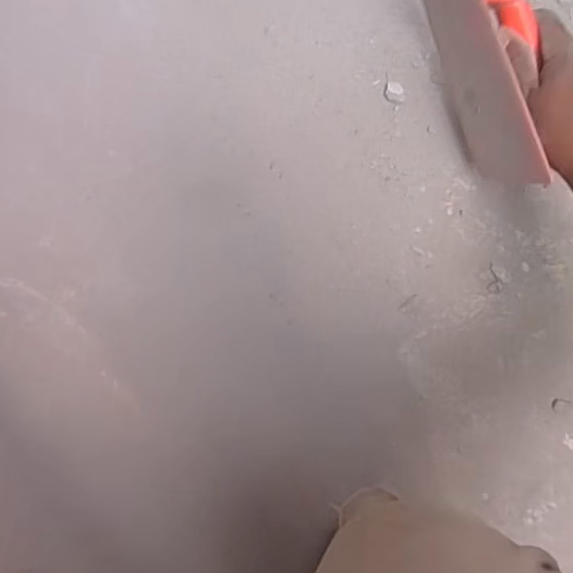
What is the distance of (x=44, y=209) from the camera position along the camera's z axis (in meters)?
0.525

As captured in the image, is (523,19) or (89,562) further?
(89,562)

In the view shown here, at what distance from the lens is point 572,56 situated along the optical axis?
0.400 metres

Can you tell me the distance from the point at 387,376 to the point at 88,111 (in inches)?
14.83

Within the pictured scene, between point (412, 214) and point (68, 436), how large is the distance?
38.8cm

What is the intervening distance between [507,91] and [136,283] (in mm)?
363

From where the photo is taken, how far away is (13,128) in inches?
19.94

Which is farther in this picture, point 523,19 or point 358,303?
point 358,303

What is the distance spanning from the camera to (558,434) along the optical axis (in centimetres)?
61.2

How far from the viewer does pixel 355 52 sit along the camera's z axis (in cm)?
51.8

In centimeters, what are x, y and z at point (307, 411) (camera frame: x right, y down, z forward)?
(2.2, 11.8, 57.3)

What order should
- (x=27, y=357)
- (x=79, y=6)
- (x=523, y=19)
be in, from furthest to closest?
(x=27, y=357)
(x=79, y=6)
(x=523, y=19)

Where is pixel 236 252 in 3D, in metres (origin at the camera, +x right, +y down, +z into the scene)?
(-0.047, -0.035, 0.550)

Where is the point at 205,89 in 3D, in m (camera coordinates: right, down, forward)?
(-0.073, -0.180, 0.514)

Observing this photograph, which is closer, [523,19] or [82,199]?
[523,19]

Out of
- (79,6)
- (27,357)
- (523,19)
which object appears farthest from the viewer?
(27,357)

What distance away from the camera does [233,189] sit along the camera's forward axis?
538 mm

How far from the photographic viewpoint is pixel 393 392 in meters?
0.582

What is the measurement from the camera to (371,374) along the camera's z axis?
577 mm

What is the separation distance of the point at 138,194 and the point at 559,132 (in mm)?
360

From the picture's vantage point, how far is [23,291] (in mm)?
536

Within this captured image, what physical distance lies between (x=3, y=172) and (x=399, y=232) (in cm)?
36.4

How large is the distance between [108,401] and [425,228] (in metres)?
0.345
